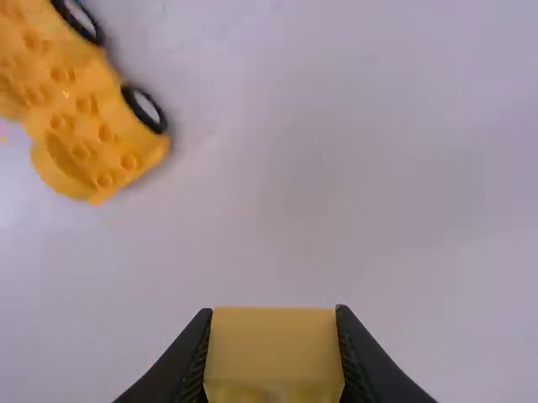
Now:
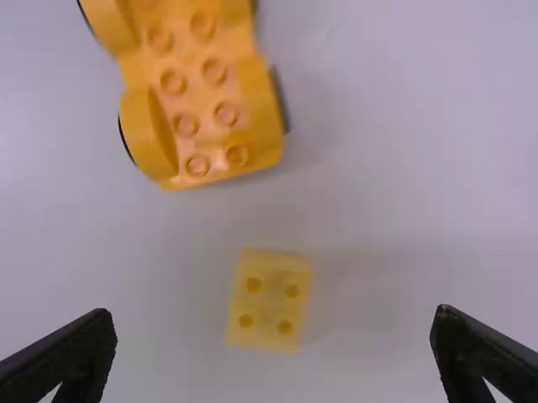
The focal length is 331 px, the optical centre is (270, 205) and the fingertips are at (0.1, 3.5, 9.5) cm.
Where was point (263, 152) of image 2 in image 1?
[147, 153]
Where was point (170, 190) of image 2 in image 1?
[98, 203]
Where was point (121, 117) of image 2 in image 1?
[34, 165]
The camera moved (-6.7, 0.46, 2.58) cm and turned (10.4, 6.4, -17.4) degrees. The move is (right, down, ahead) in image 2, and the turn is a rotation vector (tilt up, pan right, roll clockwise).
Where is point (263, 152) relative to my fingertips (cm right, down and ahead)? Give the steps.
In image 1: (147, 153)
Lens distortion: small
With the camera's turn undone = (147, 153) rotated by (-10.4, -6.4, 17.4) degrees = (120, 171)
Parallax in x = 120 - 263 = -143 px
Pixels from centre = 120 - 270 = -150 px
Depth = (focal length * move right - pixels from centre * move ahead) / parallax = (331 * (-6.7) - (-150) * 2.58) / (-143) = (-2217.7 - (-387)) / (-143) = -1830.7 / (-143) = 12.8 cm
Right of the camera = (x - centre x) * depth / focal length = (263 - 270) * 12.8 / 331 = -0.3 cm
Down from the camera = (y - centre y) * depth / focal length = (152 - 205) * 12.8 / 331 = -2.0 cm
From the fingertips = (right, down, depth) - fingertips = (-0.3, -2.0, 12.8) - (0.1, 3.5, 9.5) = (-0.4, -5.5, 3.3) cm
Between the fingers? no
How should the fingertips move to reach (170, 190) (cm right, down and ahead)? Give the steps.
In image 1: (98, 203)
Lens distortion: small
With the camera's turn undone = (98, 203) rotated by (-10.4, -6.4, 17.4) degrees = (48, 203)
Parallax in x = 48 - 170 = -122 px
Pixels from centre = 48 - 270 = -222 px
Depth = (focal length * move right - pixels from centre * move ahead) / parallax = (331 * (-6.7) - (-222) * 2.58) / (-122) = (-2217.7 - (-572.76)) / (-122) = -1644.94 / (-122) = 13.5 cm
Right of the camera = (x - centre x) * depth / focal length = (170 - 270) * 13.5 / 331 = -4.1 cm
Down from the camera = (y - centre y) * depth / focal length = (190 - 205) * 13.5 / 331 = -0.6 cm
From the fingertips = (right, down, depth) - fingertips = (-4.1, -0.6, 13.5) - (0.1, 3.5, 9.5) = (-4.2, -4.1, 4.0) cm
Between the fingers? no
